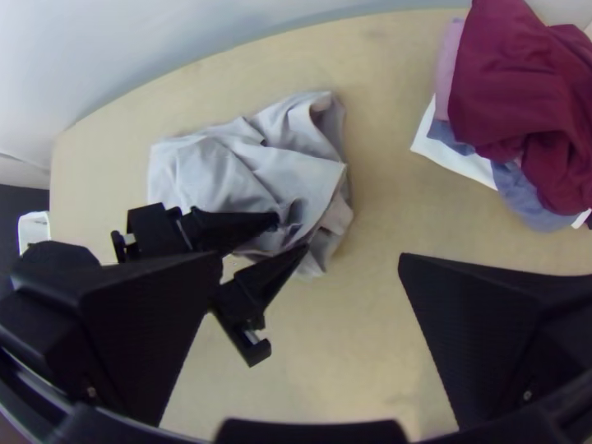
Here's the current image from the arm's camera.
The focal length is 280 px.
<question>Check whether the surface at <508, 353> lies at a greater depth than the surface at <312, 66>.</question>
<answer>no</answer>
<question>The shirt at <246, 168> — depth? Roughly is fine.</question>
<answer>0.30 m</answer>
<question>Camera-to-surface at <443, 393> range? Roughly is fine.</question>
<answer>0.30 m</answer>
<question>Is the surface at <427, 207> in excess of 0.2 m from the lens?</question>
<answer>yes</answer>
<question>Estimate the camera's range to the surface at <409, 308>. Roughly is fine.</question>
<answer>0.32 m</answer>
